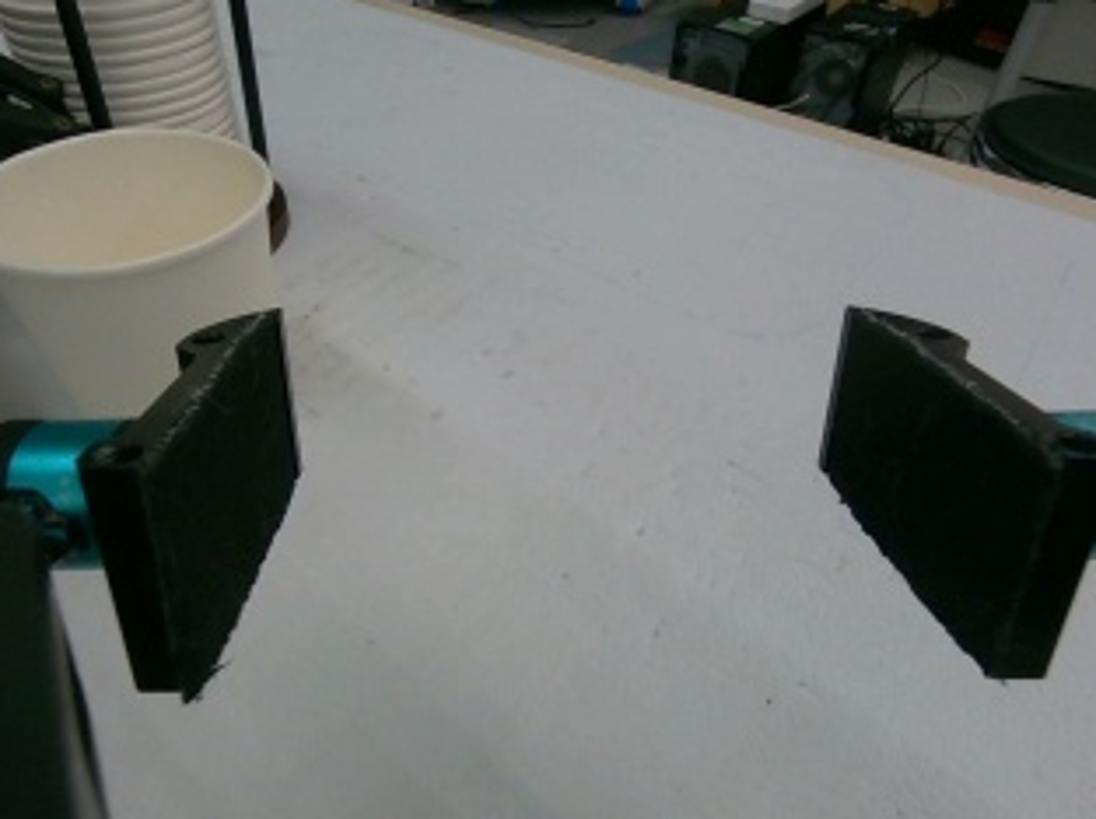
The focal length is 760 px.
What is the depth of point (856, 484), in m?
0.105
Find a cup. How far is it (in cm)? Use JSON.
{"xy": [117, 243], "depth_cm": 22.2}
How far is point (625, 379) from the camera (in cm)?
27.7
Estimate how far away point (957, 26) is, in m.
2.224
